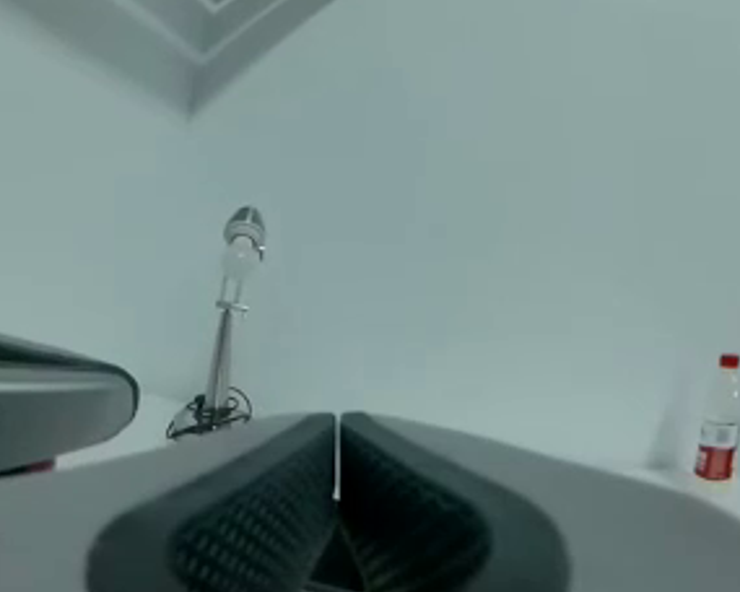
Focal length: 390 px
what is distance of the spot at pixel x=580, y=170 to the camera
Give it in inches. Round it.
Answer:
26 inches.
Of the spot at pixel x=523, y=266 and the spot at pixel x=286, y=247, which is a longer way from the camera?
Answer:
The spot at pixel x=286, y=247.
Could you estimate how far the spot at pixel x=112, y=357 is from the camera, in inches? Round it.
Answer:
29 inches.
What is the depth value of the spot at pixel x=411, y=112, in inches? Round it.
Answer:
29 inches.
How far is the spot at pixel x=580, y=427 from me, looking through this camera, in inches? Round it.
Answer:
27 inches.
